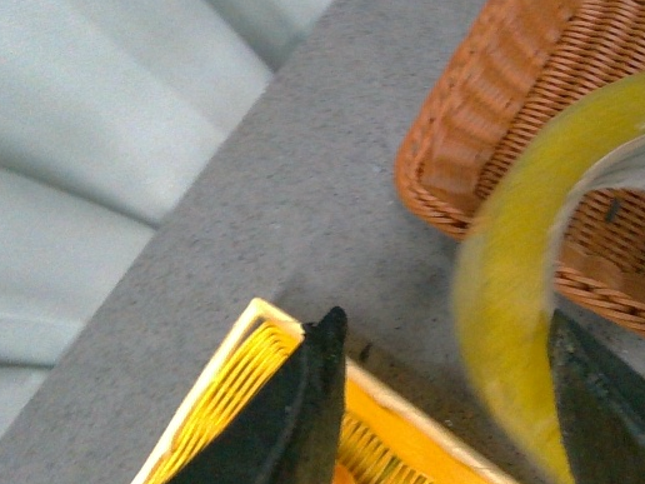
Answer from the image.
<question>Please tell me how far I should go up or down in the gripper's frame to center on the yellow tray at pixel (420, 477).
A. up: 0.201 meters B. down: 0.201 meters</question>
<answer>B</answer>
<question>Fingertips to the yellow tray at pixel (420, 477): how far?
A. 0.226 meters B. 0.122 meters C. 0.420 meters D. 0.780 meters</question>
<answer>A</answer>
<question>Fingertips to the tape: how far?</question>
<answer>0.016 meters</answer>
